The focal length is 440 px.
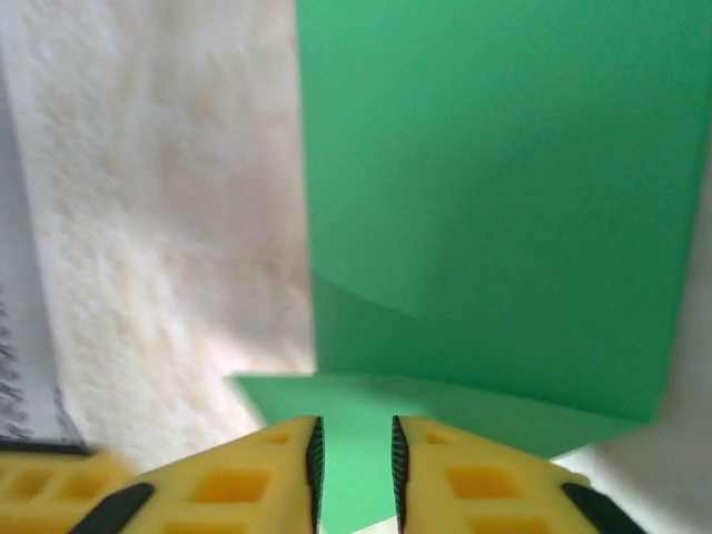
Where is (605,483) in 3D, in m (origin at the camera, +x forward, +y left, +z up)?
(0.090, -0.052, -0.044)

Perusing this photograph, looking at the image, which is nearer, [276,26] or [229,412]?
[276,26]

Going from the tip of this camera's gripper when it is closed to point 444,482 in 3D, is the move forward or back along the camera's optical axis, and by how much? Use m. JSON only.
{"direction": "back", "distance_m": 0.028}

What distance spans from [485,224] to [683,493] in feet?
0.21

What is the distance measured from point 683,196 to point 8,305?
0.66 m

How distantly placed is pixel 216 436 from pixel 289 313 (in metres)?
0.11

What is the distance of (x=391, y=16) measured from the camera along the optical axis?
0.11 metres

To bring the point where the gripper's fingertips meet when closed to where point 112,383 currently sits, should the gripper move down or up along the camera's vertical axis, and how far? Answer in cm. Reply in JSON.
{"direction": "down", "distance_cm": 5.6}

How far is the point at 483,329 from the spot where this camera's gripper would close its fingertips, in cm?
3.8

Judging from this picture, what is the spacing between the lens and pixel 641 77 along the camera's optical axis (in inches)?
2.88

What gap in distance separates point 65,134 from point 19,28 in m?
0.12

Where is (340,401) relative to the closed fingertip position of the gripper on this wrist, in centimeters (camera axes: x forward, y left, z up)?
(3.9, 0.5, -0.4)

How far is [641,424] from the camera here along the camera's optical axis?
8.2cm

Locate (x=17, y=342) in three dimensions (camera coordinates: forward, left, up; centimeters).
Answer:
(53.6, 42.0, -8.7)

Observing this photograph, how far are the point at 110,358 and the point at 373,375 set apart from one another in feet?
0.98

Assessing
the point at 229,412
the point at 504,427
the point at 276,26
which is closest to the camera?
the point at 504,427

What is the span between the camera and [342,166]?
0.13 meters

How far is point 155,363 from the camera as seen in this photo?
0.901 ft

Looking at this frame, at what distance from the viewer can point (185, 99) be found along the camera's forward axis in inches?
7.29

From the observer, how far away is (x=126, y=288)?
289 mm

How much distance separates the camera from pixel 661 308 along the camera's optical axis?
0.253 ft

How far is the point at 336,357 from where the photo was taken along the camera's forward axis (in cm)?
14.5

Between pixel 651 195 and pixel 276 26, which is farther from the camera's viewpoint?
pixel 276 26

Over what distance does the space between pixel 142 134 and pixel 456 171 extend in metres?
0.19

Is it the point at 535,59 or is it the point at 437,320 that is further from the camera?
the point at 437,320

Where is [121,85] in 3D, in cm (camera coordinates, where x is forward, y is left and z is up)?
(23.3, 12.6, 10.0)

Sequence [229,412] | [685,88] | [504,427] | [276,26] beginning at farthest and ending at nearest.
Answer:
[229,412]
[276,26]
[504,427]
[685,88]
